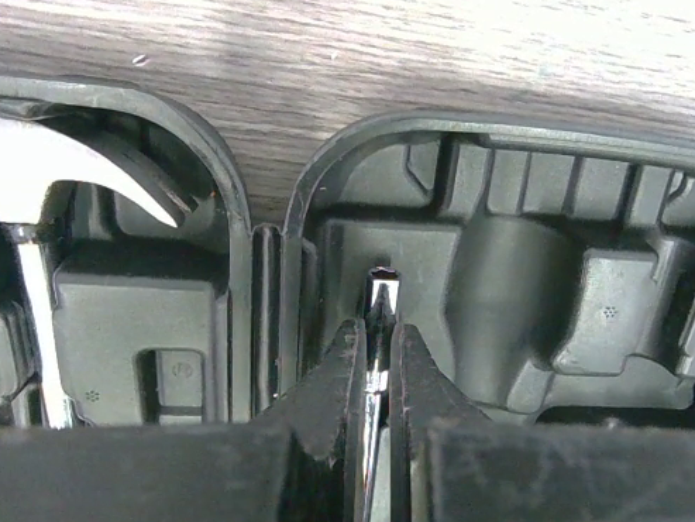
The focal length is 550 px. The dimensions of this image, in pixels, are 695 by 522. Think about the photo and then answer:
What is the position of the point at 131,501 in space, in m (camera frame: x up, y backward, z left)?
(-0.014, -0.032, 0.012)

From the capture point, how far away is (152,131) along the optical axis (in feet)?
0.433

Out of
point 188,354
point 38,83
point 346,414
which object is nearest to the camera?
point 346,414

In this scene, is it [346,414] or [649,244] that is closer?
[346,414]

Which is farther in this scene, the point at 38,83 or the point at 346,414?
the point at 38,83

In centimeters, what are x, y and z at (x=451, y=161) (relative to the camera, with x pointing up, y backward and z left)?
(2.4, -13.1, -2.5)

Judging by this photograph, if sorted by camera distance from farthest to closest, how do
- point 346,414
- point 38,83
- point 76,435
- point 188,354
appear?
point 188,354, point 38,83, point 346,414, point 76,435

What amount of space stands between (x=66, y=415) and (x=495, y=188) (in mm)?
120

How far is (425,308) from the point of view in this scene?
5.59 inches

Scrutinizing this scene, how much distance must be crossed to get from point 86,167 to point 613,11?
123 mm

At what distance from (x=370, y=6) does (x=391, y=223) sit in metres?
0.049

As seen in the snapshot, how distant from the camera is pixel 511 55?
0.128 m

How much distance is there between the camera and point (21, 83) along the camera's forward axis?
0.117m

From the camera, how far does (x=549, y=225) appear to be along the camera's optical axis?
134 millimetres

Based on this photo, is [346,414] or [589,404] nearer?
[346,414]

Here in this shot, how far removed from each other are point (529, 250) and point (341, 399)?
0.069 m

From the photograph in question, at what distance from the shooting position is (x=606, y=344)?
0.134 metres

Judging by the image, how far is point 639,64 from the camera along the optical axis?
12.8 cm

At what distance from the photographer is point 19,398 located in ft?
0.455

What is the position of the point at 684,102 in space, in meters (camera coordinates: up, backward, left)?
(0.039, -0.131, -0.083)

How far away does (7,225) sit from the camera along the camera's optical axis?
0.422 feet

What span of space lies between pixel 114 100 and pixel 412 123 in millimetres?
63

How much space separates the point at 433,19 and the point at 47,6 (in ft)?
0.278
